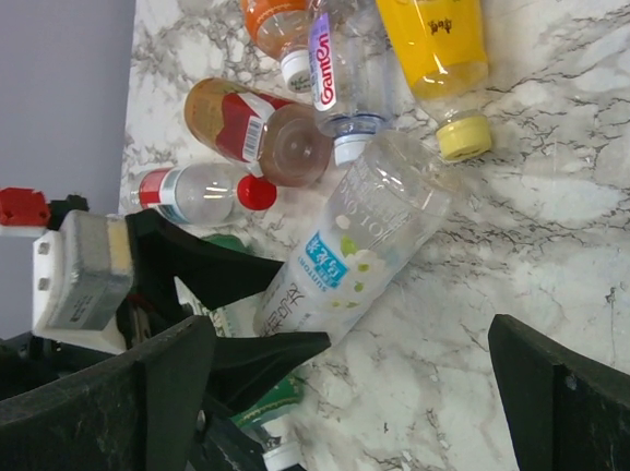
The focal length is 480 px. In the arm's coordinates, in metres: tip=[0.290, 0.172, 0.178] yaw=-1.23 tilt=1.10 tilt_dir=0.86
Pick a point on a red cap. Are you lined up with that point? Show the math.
Red cap: pixel (256, 191)
Spot straight below the gripper: (559, 297)
Gap right in the picture ≈ -0.240 m
Gap up in the picture ≈ 0.085 m
Picture right, in the arm's axes = (cos(yaw), sin(yaw)) = (cos(-1.23), sin(-1.23)) = (0.334, -0.942)
Picture up, in the arm's axes = (-sin(yaw), cos(yaw)) = (0.942, 0.334)
Move = gap right * picture right + gap up * picture up = -0.240 * (0.334, -0.942) + 0.085 * (0.942, 0.334) = (0.000, 0.254) m
Target = tip + move = (0.290, 0.172) + (0.000, 0.254) = (0.290, 0.426) m
Distance to move = sqrt(0.000^2 + 0.254^2) = 0.254 m
Lined up (within 0.02 m)? 0.254 >= 0.02, so no
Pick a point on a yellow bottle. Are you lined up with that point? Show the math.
Yellow bottle: pixel (432, 26)
Spot straight below the gripper: (559, 297)
Gap right in the picture ≈ -0.046 m
Gap up in the picture ≈ 0.152 m
Picture right, in the arm's axes = (cos(yaw), sin(yaw)) = (cos(-1.23), sin(-1.23)) = (0.334, -0.942)
Picture up, in the arm's axes = (-sin(yaw), cos(yaw)) = (0.942, 0.334)
Move = gap right * picture right + gap up * picture up = -0.046 * (0.334, -0.942) + 0.152 * (0.942, 0.334) = (0.128, 0.094) m
Target = tip + move = (0.290, 0.172) + (0.128, 0.094) = (0.418, 0.266) m
Distance to move = sqrt(0.128^2 + 0.094^2) = 0.159 m
Lined up (within 0.02 m)? 0.159 >= 0.02, so no
